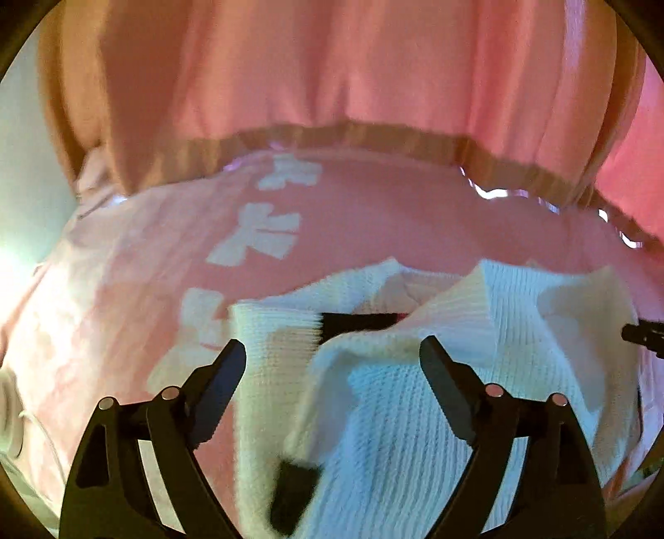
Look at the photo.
Is point x=438, y=446 farther from the camera than point x=524, y=125?
A) Yes
B) No
=> B
Is point x=150, y=382 farther from the camera than point x=143, y=116?
A) No
B) Yes
=> A
Is point x=299, y=209 farther from the camera than point x=176, y=333?
A) No
B) Yes
=> B
